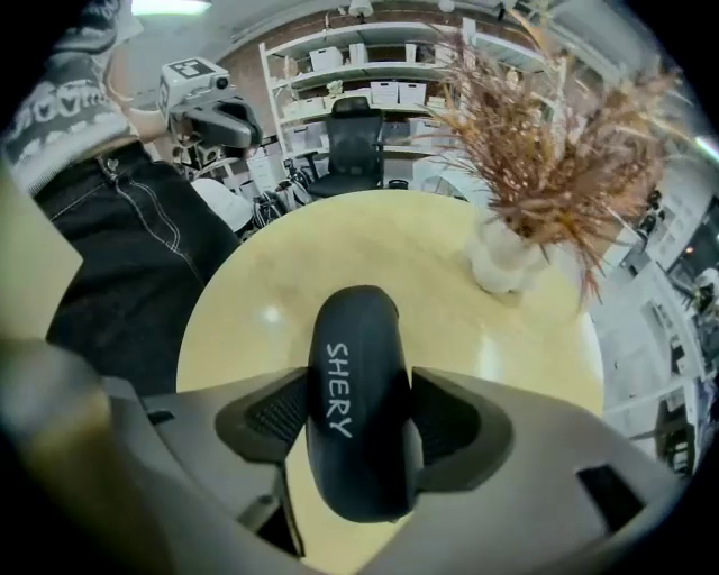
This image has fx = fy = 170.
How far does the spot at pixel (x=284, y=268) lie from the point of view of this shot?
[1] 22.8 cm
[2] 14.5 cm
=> [1]
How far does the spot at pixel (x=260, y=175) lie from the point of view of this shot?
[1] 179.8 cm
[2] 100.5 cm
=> [1]
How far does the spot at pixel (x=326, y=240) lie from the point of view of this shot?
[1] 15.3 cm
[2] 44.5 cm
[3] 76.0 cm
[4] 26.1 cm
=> [4]
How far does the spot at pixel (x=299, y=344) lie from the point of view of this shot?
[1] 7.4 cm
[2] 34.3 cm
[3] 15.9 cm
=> [3]
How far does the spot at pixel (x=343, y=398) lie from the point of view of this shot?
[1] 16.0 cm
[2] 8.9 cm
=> [2]
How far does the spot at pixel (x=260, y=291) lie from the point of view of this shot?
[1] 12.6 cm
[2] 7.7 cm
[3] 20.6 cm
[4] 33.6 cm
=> [3]
